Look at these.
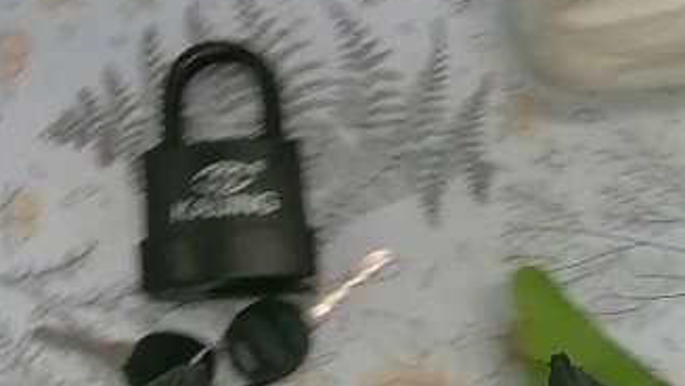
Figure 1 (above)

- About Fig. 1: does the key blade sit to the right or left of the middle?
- left
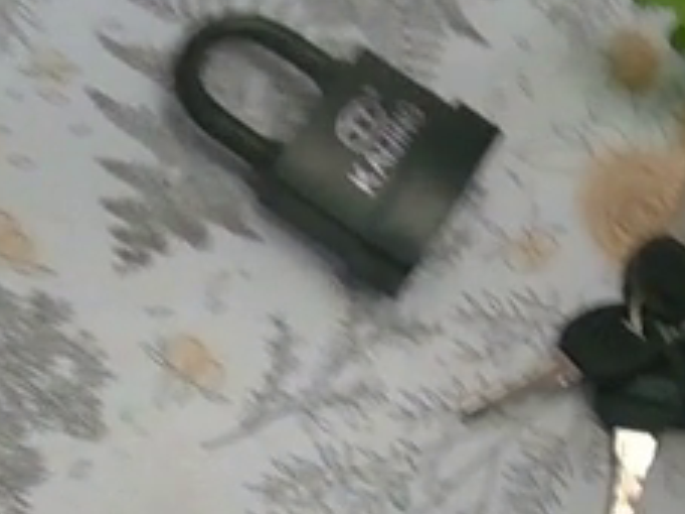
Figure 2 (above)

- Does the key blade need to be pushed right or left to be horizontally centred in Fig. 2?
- left
